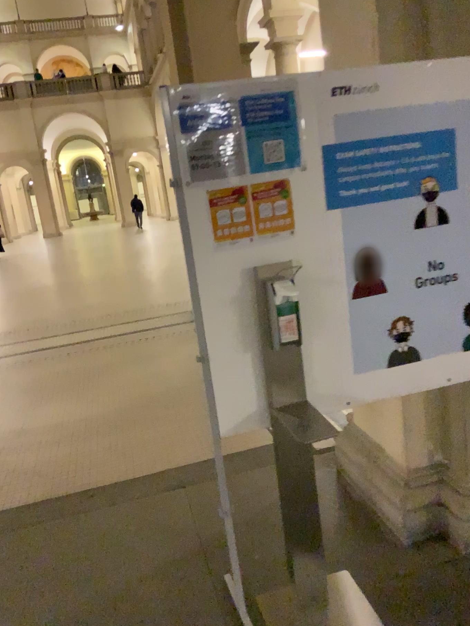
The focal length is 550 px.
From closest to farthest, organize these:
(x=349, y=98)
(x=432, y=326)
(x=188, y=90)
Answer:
(x=188, y=90) → (x=349, y=98) → (x=432, y=326)

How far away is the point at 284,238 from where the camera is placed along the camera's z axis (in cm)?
188

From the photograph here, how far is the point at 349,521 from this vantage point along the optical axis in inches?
103

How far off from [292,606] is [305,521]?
0.57 metres

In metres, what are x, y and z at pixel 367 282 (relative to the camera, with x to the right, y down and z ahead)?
(0.48, -0.11, 1.98)

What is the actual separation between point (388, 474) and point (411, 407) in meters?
0.34

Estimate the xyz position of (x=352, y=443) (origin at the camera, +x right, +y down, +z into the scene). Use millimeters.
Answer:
(608, 678, 2871)

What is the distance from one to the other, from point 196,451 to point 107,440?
69 centimetres

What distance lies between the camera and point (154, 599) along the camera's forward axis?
227 cm

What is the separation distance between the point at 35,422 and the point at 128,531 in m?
1.85

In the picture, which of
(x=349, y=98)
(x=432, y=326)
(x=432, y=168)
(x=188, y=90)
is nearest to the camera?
(x=188, y=90)

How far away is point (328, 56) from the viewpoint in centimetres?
246

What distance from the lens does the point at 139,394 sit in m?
4.64

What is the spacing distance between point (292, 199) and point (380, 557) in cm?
155

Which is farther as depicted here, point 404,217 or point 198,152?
point 404,217

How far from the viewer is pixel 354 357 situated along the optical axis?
2.03 metres

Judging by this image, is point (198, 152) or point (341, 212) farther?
point (341, 212)

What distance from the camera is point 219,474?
2.05 meters

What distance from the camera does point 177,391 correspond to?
461cm

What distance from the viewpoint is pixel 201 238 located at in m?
1.80

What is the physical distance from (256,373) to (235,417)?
17cm

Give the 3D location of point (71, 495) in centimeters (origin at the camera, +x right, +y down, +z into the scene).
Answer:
(-93, 104, 314)

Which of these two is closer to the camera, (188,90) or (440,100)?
(188,90)
